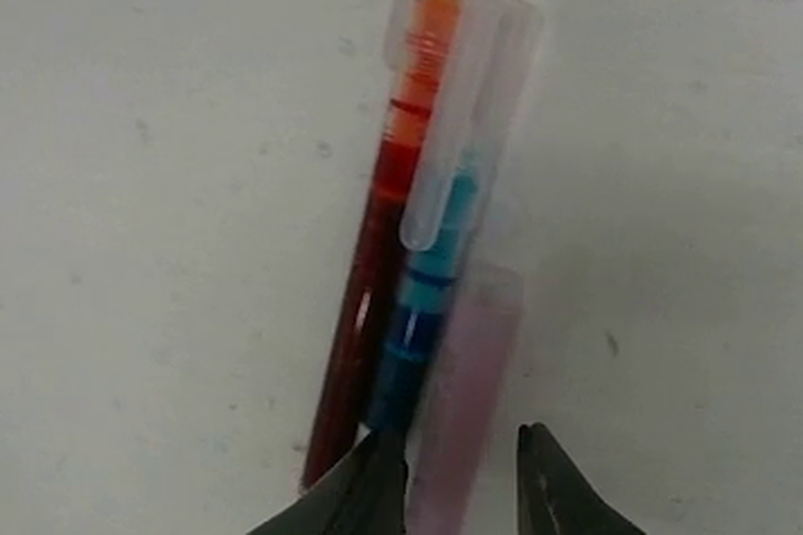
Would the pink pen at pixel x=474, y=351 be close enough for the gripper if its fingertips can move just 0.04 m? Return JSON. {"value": true}
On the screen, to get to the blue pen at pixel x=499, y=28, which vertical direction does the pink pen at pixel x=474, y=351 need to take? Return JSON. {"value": "up"}
